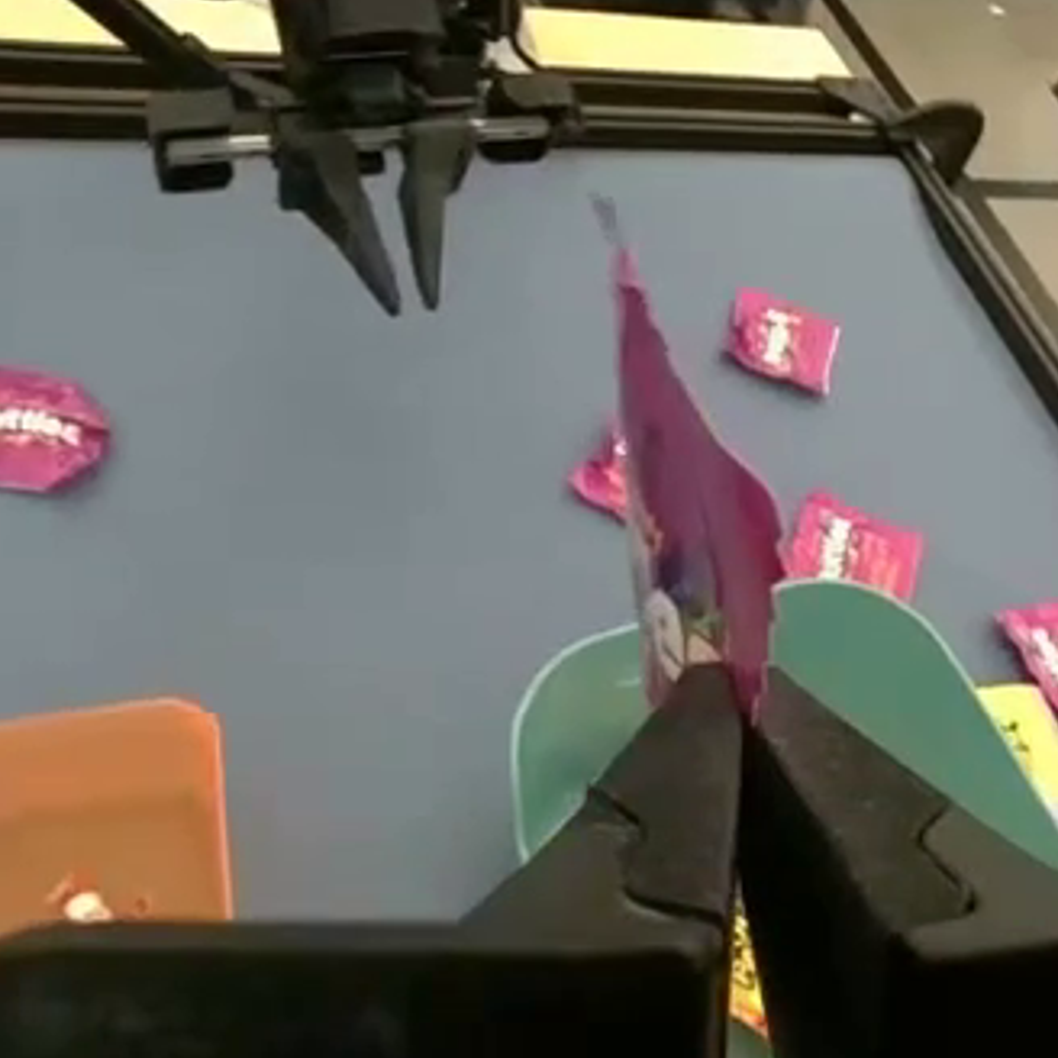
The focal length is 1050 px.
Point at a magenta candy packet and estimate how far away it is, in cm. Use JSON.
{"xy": [778, 340], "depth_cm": 68.3}
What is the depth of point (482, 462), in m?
0.573
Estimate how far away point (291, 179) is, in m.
0.453
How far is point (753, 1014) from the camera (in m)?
0.409
